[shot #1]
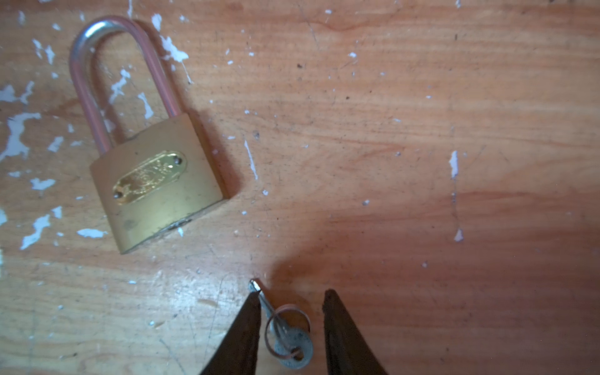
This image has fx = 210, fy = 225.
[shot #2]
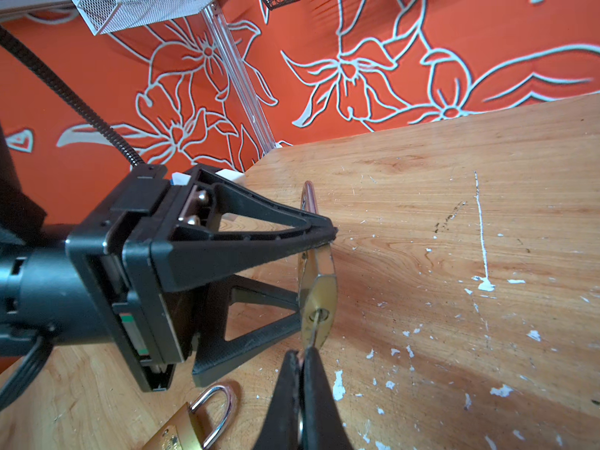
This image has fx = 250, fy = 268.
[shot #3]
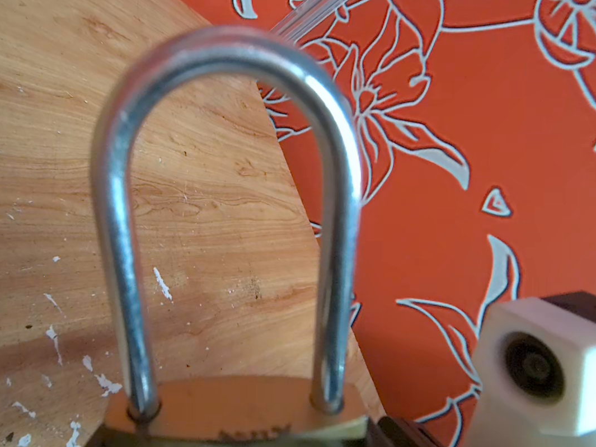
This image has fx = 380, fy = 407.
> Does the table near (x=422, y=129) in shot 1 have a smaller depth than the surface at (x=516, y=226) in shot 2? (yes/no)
yes
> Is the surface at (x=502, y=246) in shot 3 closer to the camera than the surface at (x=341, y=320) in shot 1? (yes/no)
no
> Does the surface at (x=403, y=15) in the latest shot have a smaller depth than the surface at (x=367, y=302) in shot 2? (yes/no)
no
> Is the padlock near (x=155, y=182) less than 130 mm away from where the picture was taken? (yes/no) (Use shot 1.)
yes
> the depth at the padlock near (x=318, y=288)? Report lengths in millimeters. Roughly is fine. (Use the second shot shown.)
119
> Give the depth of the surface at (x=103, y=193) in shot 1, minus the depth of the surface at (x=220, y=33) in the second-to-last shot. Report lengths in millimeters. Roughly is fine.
-550
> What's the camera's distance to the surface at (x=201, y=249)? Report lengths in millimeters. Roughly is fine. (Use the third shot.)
367
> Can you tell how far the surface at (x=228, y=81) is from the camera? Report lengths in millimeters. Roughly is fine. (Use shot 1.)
118
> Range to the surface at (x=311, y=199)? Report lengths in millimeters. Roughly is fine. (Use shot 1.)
110
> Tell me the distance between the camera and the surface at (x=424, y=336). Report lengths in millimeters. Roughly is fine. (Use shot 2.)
196
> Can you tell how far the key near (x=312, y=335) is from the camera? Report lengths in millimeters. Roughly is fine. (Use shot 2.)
135
